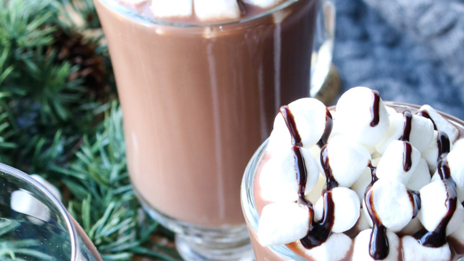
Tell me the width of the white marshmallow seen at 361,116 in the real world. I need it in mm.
Maybe 14 millimetres.
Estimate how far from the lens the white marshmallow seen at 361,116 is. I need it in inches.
Depth: 14.5 inches.
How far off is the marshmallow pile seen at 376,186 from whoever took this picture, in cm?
The depth is 35.5 centimetres.
